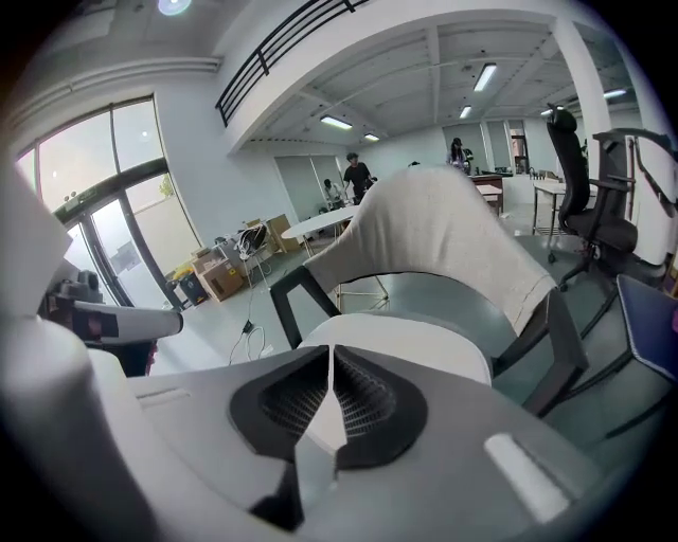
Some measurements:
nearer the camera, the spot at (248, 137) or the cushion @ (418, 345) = the cushion @ (418, 345)
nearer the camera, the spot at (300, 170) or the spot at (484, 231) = the spot at (484, 231)
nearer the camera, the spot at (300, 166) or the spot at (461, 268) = the spot at (461, 268)
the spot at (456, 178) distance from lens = 25.9 cm
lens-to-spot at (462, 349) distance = 25.8 cm
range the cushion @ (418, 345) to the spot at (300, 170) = 515.6 cm
